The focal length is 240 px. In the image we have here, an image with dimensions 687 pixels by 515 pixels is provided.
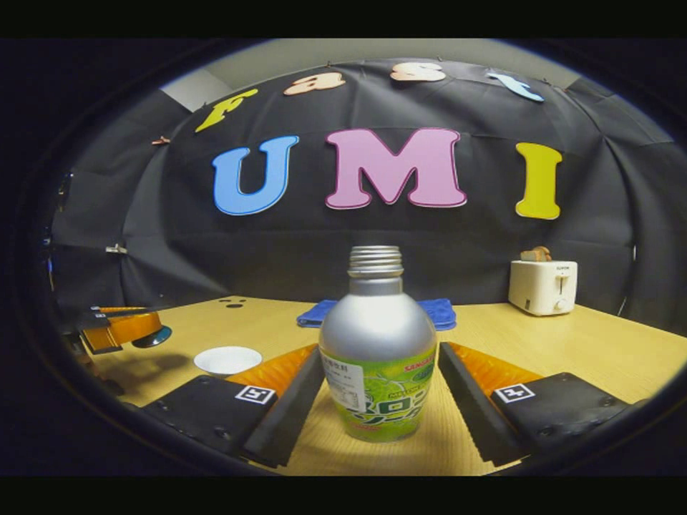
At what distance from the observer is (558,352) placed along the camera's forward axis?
0.20m

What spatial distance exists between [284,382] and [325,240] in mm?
554

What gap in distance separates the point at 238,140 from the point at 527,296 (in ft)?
3.23

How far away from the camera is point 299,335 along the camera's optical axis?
0.43 m

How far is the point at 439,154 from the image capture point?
0.50m

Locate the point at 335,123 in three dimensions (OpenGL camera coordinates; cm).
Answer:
(-4.4, 44.6, -56.3)

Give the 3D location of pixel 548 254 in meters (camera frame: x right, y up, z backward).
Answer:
(0.507, 0.014, -0.398)

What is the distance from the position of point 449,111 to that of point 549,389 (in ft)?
2.36

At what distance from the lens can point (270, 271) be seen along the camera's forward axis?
695 millimetres

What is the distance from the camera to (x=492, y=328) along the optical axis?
36.8 centimetres

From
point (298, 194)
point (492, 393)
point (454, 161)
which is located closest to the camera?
point (492, 393)

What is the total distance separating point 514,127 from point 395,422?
781 mm

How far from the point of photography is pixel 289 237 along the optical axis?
2.158 feet

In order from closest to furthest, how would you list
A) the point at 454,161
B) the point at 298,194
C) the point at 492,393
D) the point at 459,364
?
the point at 492,393
the point at 459,364
the point at 454,161
the point at 298,194

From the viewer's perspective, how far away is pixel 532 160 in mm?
413

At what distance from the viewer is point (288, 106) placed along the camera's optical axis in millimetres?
577

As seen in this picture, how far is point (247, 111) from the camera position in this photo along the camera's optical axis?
0.58m

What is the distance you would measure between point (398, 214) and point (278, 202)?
351 mm

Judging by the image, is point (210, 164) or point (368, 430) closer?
point (368, 430)

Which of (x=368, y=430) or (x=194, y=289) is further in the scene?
(x=194, y=289)

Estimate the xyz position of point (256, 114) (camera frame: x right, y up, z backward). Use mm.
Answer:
(-313, 524, -568)

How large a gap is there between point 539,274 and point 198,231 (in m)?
1.00

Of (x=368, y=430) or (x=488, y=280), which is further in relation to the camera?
(x=488, y=280)
